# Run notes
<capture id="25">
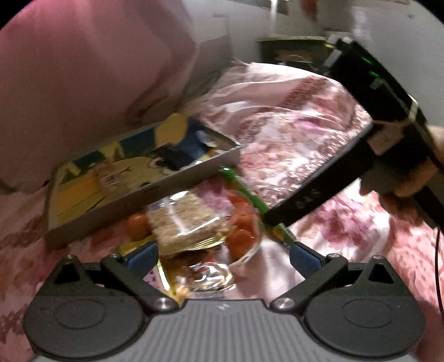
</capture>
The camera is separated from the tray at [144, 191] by 275 mm.
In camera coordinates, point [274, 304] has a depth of 60 mm.
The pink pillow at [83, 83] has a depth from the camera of 425 mm.
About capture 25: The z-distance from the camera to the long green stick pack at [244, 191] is 250 mm.
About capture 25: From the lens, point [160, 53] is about 504 mm away.
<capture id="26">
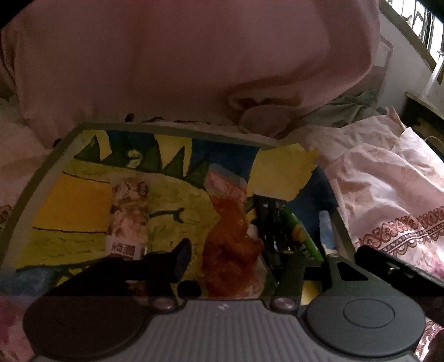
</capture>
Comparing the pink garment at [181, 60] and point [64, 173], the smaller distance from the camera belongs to point [64, 173].
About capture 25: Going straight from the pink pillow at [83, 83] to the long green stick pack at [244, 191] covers 558 mm.
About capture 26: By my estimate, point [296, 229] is 203 mm from the camera.
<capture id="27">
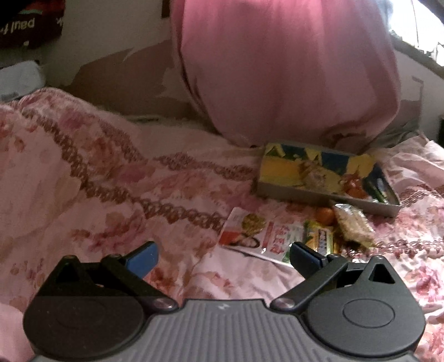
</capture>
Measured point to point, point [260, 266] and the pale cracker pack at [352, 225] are 182 mm apart.
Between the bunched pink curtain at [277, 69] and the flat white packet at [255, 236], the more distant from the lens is the bunched pink curtain.
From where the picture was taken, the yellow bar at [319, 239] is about 312 mm away.
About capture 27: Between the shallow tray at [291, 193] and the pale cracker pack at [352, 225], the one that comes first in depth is the pale cracker pack.
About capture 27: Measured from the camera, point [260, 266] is 278 mm away.
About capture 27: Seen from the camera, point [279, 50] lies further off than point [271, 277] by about 316 mm.
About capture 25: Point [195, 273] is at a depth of 186 mm.
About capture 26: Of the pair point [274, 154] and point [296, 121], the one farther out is point [296, 121].
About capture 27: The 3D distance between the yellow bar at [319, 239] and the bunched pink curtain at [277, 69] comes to 599 mm.
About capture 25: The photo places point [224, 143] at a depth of 391 mm.
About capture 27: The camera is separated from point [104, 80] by 789 mm.
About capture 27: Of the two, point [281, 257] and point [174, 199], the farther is point [174, 199].
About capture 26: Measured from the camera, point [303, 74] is 339 mm away.
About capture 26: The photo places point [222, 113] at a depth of 459 mm.
